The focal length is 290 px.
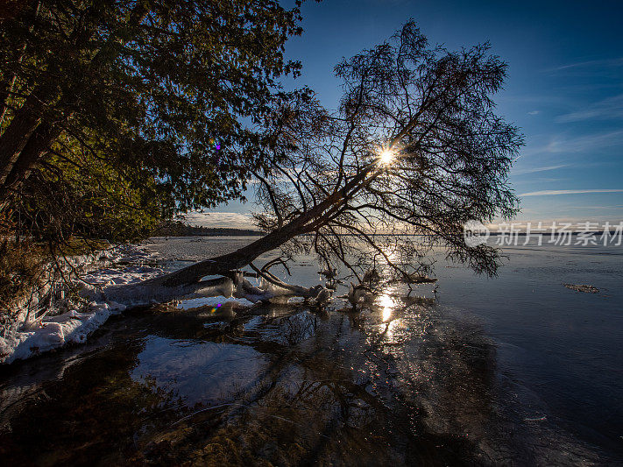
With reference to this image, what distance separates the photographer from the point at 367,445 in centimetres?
373

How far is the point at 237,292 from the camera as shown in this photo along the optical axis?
34.7 ft

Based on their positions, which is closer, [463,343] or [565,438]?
[565,438]

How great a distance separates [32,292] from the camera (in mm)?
5367

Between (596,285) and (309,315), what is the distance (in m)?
18.1

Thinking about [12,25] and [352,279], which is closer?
[12,25]

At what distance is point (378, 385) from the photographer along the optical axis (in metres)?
5.41

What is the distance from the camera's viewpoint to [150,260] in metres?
25.0

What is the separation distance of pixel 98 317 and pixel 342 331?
6.86 m

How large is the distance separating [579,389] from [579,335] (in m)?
4.42

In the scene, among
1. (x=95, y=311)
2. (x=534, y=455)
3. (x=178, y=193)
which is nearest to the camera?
(x=534, y=455)

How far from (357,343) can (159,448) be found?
17.9 feet

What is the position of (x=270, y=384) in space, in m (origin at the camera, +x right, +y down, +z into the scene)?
(-0.75, 2.72, 5.20)

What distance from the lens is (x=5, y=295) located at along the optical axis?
4.81 metres

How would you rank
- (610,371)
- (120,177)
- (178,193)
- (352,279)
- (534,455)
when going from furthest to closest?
(352,279), (120,177), (610,371), (178,193), (534,455)

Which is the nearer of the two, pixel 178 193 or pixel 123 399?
pixel 123 399

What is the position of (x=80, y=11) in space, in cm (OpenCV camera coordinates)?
(-372, -357, 458)

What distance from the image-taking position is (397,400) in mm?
4932

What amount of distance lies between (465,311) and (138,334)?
11597 millimetres

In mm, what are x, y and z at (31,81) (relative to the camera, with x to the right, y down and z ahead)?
(-4387, -2371, 4445)

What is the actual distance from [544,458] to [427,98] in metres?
8.22

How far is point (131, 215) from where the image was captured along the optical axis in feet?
33.5

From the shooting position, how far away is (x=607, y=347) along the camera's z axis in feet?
26.6
